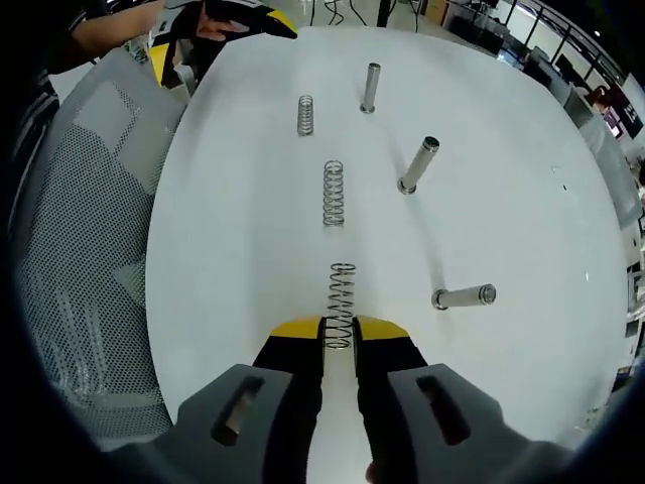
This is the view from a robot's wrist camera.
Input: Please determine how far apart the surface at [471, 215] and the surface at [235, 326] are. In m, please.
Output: That's roughly 0.229 m.
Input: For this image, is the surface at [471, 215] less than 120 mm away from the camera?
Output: No
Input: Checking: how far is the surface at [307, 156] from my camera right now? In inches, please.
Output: It's 7.6 in away.
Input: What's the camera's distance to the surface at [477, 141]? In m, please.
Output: The surface at [477, 141] sits about 0.224 m away.
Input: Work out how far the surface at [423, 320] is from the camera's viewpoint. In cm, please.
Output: Roughly 14.1 cm from the viewpoint.
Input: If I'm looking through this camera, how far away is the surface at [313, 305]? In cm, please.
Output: Around 14.4 cm.
